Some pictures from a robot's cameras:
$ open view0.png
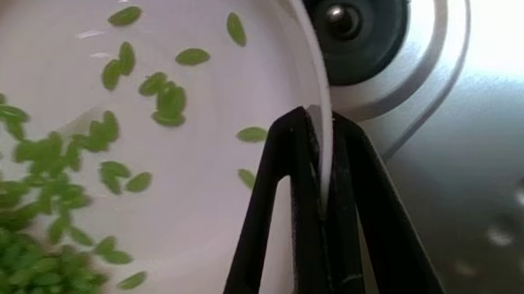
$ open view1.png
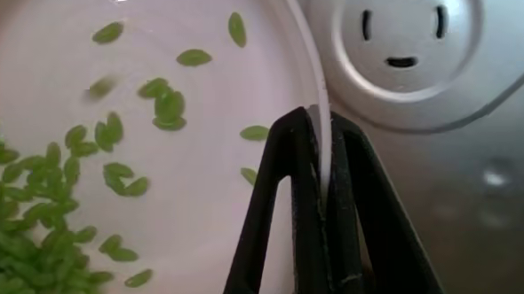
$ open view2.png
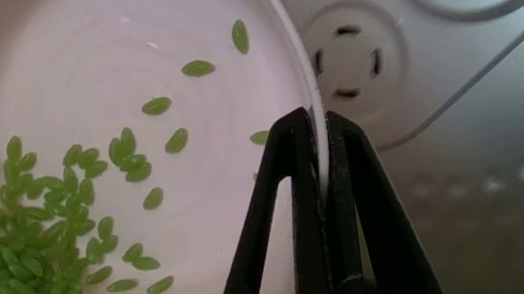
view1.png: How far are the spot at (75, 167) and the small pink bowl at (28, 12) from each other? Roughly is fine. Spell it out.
five centimetres
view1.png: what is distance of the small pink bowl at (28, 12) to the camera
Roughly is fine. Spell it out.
seventeen centimetres
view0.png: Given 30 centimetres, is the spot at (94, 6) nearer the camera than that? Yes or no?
yes
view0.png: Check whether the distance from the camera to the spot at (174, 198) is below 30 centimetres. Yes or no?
yes
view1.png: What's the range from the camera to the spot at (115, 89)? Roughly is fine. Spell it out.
seventeen centimetres
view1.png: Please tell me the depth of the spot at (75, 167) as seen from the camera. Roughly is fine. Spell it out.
eighteen centimetres
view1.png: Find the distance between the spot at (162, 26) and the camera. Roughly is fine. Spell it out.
sixteen centimetres
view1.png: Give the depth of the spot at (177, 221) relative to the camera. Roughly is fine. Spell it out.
eighteen centimetres
